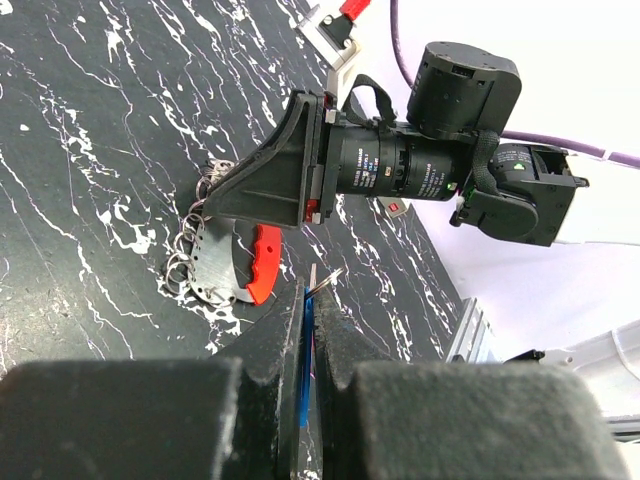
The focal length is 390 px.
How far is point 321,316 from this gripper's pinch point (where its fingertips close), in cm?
4.3

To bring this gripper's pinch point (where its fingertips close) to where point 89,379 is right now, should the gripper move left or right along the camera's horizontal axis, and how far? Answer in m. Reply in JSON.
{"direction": "left", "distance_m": 0.017}

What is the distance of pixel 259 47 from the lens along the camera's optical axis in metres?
0.514

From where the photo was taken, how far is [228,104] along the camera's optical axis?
42.1cm

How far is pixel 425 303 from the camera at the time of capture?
609 mm

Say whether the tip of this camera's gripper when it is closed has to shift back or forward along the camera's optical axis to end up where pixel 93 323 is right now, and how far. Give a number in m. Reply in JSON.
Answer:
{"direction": "forward", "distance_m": 0.092}

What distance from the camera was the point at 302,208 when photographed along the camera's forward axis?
0.303 metres

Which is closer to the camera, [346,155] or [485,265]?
[346,155]

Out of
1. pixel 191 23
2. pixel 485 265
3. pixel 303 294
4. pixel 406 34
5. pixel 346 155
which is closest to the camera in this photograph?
pixel 303 294

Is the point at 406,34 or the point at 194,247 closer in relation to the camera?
the point at 194,247

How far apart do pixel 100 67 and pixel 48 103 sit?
64mm

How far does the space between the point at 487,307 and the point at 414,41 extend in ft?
1.692

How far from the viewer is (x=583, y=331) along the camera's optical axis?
2.300ft

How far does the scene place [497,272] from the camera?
738 mm

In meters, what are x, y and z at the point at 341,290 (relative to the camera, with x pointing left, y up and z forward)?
(-0.033, -0.055, 0.453)

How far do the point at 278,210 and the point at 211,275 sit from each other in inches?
3.02

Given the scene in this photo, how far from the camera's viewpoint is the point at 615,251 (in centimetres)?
63.7

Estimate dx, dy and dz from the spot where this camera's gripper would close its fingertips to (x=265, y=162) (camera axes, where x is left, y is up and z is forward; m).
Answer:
(0.034, 0.079, 0.146)

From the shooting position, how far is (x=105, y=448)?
29 mm

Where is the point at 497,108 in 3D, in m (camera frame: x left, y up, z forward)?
(-0.131, 0.095, 0.276)

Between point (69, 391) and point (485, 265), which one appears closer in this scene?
point (69, 391)

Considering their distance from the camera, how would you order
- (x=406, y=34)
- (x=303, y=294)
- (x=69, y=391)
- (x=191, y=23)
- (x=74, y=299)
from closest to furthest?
(x=69, y=391)
(x=303, y=294)
(x=74, y=299)
(x=191, y=23)
(x=406, y=34)

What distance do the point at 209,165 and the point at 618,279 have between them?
684mm

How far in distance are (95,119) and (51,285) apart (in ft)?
0.441

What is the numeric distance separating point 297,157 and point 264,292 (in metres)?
0.129

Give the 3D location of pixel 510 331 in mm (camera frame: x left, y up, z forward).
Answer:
(-388, -174, 764)

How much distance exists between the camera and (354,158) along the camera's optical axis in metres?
0.298
